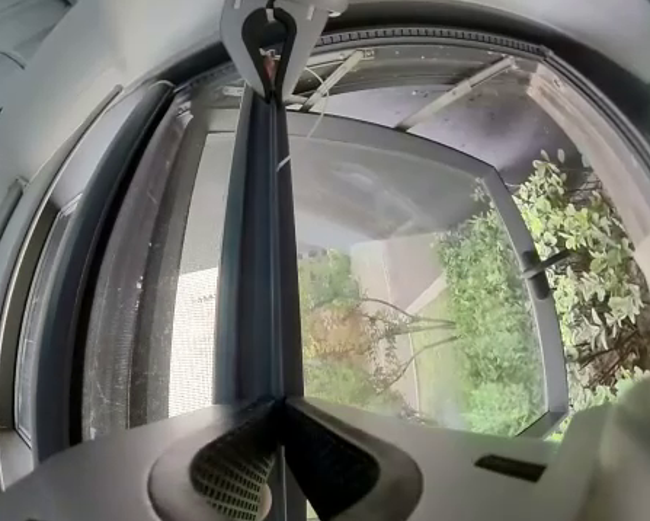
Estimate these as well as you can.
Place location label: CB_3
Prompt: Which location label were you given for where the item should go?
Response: The location label given is CB_3.

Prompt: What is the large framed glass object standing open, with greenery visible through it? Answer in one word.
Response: Window

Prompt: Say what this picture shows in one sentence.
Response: A wide-angle view from a gripper shows an open, dark-framed window with green shrubs outside.

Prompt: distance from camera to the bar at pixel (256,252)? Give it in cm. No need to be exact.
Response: 12 cm

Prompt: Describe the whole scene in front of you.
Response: You are facing a window with dark grey frames, seen through a wide, curved camera view. The pane on the right is swung open, with leafy green plants outside, while a mesh-like screen and more framing are on the left. Parts of a grey gripper show at the top and bottom of the view.

